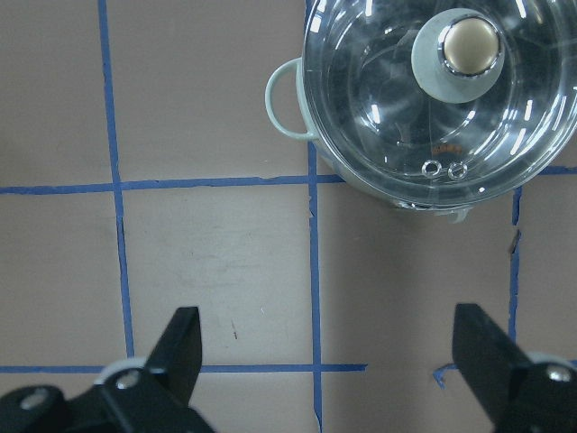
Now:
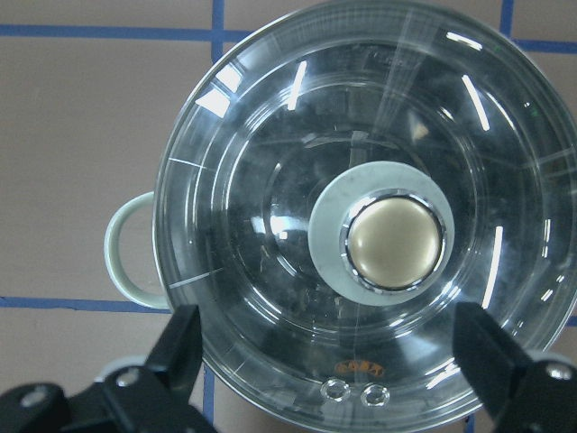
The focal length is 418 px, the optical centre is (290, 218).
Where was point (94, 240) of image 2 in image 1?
[222, 136]
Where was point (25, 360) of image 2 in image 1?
[178, 224]
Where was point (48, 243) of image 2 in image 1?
[189, 140]
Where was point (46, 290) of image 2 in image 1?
[190, 173]
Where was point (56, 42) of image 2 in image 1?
out of view
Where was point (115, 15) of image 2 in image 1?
out of view
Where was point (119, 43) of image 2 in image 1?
out of view
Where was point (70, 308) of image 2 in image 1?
[208, 186]
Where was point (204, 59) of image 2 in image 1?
out of view
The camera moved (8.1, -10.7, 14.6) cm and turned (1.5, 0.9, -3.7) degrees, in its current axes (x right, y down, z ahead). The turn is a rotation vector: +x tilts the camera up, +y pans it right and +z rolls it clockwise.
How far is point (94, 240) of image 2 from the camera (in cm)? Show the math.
In image 1: (222, 136)
Lens distortion: small
Corrected for the turn = (222, 136) rotated by (-1.5, -0.9, 3.7) degrees = (221, 143)
Disparity in x = 221 - 94 = 127 px
Pixels from centre = 221 - 290 = -69 px
Depth = (focal length * move right - pixels from centre * move ahead) / disparity = (418 * 8.1 - (-69) * 14.6) / 127 = (3385.8 - (-1007.4)) / 127 = 4393.2 / 127 = 34.6 cm
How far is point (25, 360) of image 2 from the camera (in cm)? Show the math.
In image 1: (178, 224)
Lens distortion: small
Corrected for the turn = (178, 224) rotated by (-1.5, -0.9, 3.7) degrees = (170, 228)
Disparity in x = 170 - 25 = 145 px
Pixels from centre = 170 - 290 = -120 px
Depth = (focal length * move right - pixels from centre * move ahead) / disparity = (418 * 8.1 - (-120) * 14.6) / 145 = (3385.8 - (-1752)) / 145 = 5137.8 / 145 = 35.4 cm
